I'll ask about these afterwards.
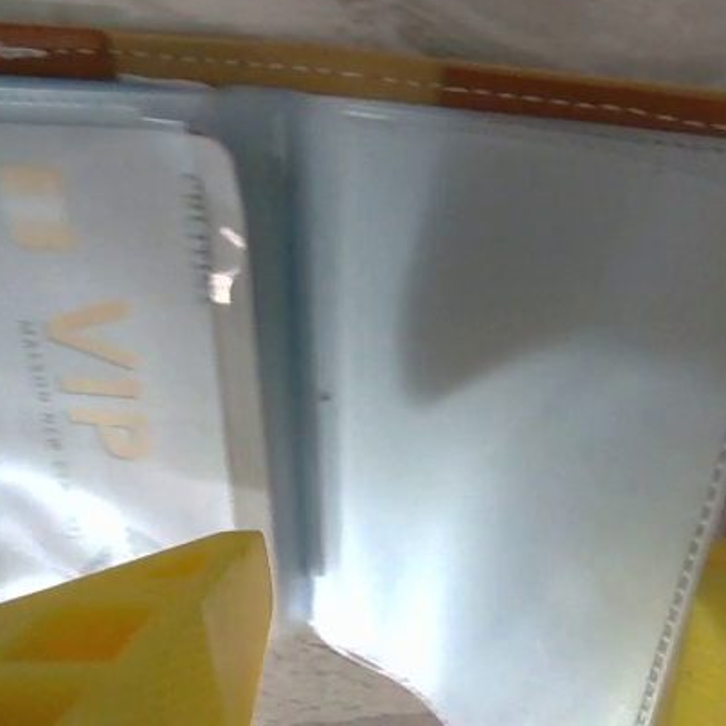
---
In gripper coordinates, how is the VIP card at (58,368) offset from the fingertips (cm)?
5.5 centimeters to the left, 2.0 centimeters up, 1.6 centimeters forward
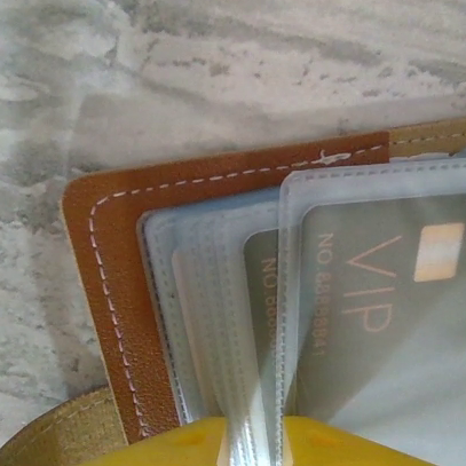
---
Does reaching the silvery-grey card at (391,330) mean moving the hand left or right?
Right
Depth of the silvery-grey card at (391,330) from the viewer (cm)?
Around 8.7 centimeters
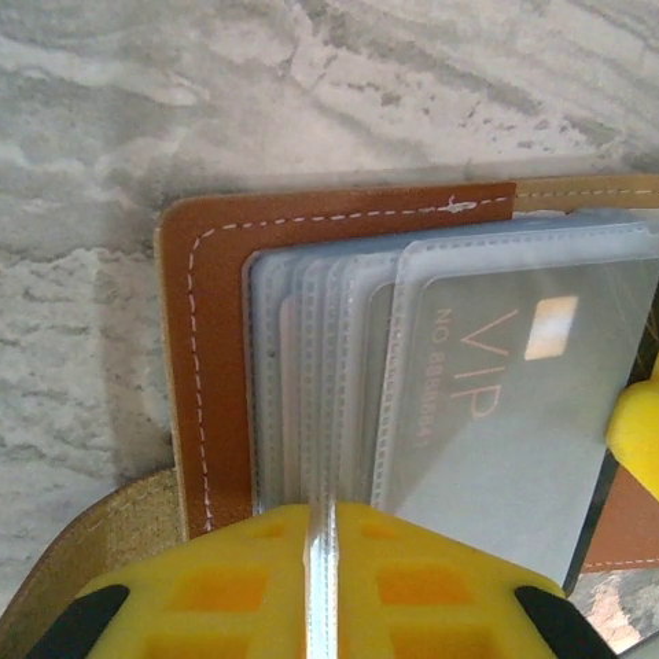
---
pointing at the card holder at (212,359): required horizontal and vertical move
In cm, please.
1.5 centimeters to the left, 3.6 centimeters up
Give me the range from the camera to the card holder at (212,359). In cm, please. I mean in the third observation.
Around 7.5 centimeters
